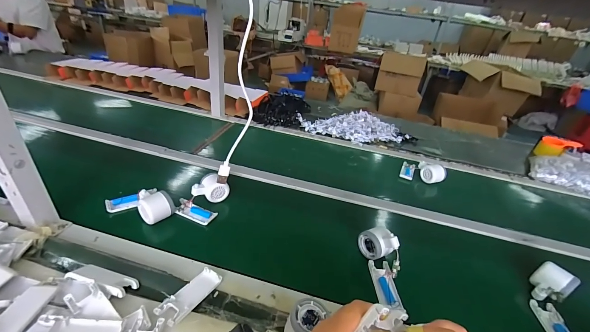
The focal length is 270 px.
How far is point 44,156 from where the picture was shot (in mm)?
631

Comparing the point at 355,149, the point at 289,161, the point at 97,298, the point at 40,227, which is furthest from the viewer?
the point at 355,149

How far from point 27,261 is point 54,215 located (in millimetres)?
95

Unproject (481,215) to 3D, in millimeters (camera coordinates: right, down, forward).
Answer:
(774, 205, 1107)

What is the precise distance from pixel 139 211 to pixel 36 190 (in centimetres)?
17.1

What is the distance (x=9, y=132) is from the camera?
0.42 meters

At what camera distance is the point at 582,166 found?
2.993 feet

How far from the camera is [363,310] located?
0.848 ft

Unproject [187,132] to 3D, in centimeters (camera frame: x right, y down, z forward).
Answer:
(-89.5, -28.2, 220.8)

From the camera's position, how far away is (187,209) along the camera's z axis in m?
0.60

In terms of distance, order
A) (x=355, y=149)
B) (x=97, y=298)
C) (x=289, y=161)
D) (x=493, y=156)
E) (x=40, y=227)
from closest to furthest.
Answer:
(x=97, y=298) < (x=40, y=227) < (x=289, y=161) < (x=355, y=149) < (x=493, y=156)

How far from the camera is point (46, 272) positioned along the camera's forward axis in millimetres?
449

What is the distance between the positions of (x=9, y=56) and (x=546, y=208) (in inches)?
106.98

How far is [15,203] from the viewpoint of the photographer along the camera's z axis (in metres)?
0.47

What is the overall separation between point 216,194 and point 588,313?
60.27 inches

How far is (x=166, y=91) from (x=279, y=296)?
3.507 feet

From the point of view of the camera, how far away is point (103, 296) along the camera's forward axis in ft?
1.28

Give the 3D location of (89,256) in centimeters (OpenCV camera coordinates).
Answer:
(-35.5, 15.7, 45.7)

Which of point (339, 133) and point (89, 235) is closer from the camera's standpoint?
point (89, 235)

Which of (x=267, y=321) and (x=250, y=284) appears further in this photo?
(x=250, y=284)

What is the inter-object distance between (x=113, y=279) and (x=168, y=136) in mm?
2046

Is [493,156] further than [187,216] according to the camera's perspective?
Yes

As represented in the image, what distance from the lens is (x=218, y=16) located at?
2.970ft
